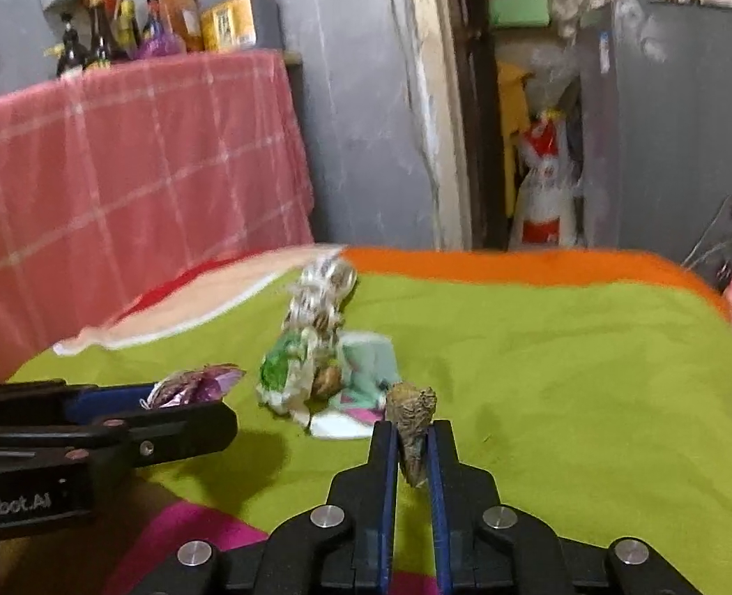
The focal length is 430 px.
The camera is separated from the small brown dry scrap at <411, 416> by 0.11 m.
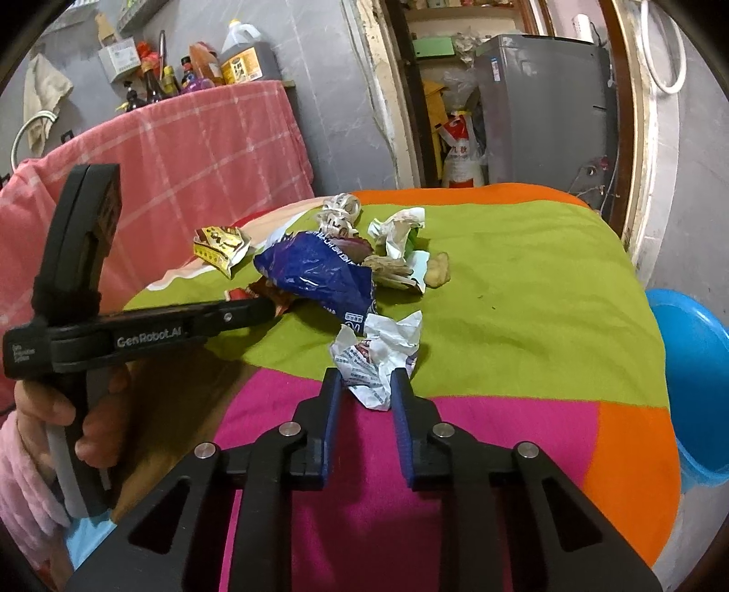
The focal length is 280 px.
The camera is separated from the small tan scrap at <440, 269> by 0.19 m.
